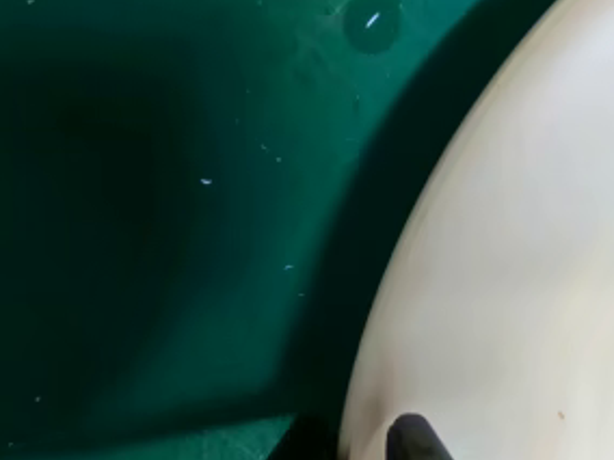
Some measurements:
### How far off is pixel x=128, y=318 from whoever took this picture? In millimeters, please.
Depth: 100 millimeters.

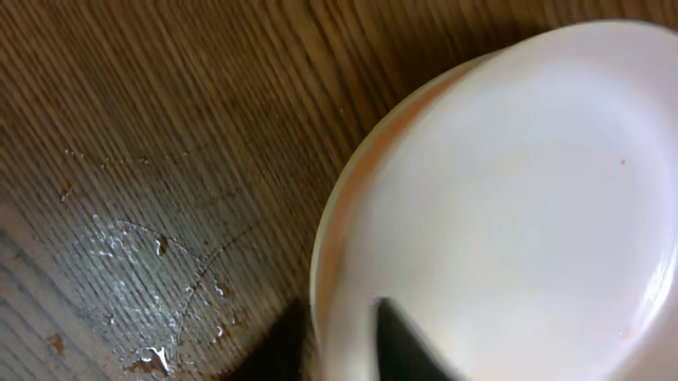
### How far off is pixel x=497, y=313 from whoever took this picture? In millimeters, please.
Depth: 165 millimeters.

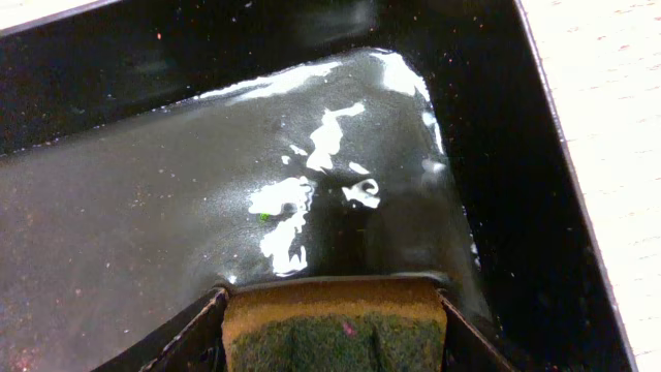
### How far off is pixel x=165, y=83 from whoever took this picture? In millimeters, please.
Depth: 89 millimeters.

